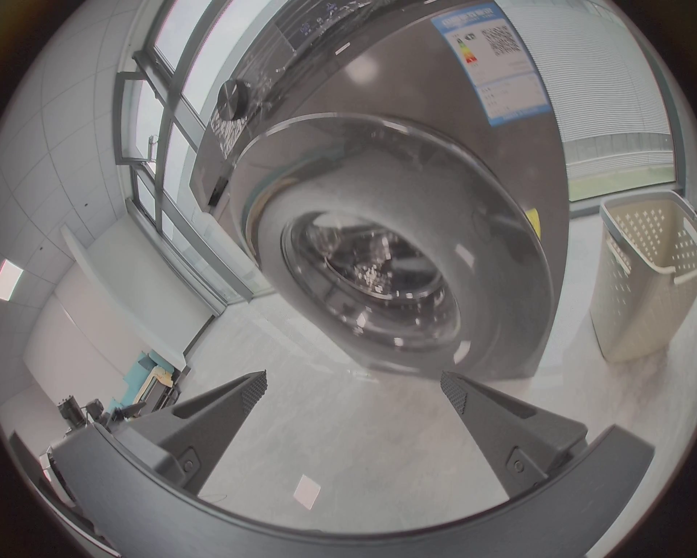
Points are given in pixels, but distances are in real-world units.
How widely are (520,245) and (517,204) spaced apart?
2.11 inches

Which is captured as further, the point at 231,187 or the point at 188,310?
the point at 188,310

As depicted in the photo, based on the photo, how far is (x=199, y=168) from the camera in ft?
0.906

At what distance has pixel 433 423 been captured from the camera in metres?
0.433

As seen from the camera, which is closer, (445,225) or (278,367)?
(445,225)

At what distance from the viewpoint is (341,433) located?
0.552 meters

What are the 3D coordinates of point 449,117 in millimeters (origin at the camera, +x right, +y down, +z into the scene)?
(90, -144, 124)

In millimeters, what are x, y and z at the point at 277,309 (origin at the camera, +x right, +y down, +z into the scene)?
(-672, 291, 1712)

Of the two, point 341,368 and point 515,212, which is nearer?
point 515,212

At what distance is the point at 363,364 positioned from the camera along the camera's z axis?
0.689 meters

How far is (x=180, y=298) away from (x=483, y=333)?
3828mm

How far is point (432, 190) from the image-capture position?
185 mm

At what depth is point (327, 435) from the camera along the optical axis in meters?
0.567

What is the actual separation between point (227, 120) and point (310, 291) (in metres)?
0.363

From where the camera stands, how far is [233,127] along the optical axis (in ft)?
0.628

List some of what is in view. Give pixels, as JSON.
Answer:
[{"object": "wall", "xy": [94, 323]}, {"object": "basket", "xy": [647, 277]}, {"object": "door", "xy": [392, 269]}]

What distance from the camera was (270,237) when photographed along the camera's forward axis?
34.6cm

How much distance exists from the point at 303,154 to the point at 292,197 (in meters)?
0.072
